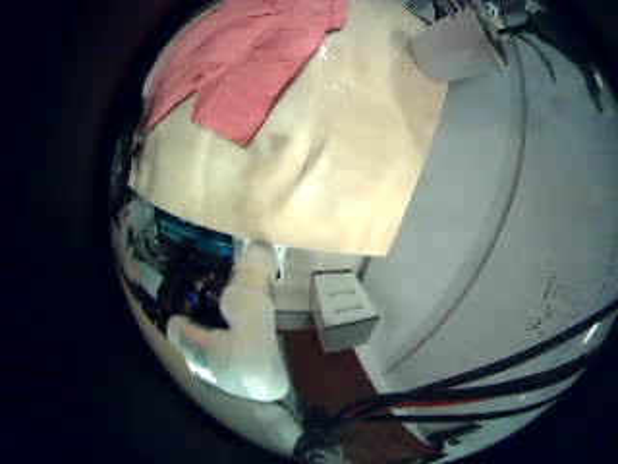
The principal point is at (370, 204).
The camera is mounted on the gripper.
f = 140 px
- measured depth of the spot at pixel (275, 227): 27 cm
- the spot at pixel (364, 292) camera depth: 109 cm
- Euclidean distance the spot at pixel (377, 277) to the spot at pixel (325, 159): 107 cm
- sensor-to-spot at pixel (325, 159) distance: 28 cm
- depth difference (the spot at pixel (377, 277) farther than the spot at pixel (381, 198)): 73 cm
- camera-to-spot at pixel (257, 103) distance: 17 cm
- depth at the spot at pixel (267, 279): 20 cm
